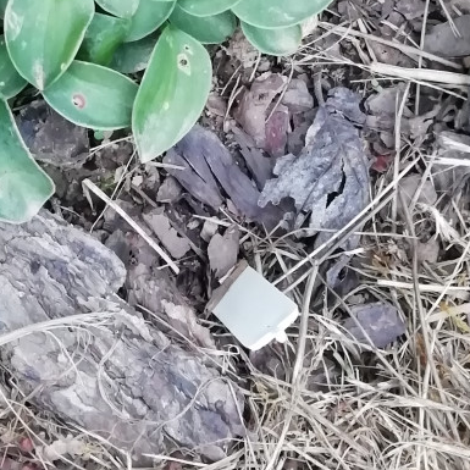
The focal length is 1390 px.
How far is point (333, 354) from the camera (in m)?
0.420
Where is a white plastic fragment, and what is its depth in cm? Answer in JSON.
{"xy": [252, 308], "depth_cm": 41.4}
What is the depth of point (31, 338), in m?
0.406
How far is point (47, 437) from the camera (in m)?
0.413
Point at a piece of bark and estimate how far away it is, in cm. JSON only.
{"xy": [86, 352], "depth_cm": 40.6}
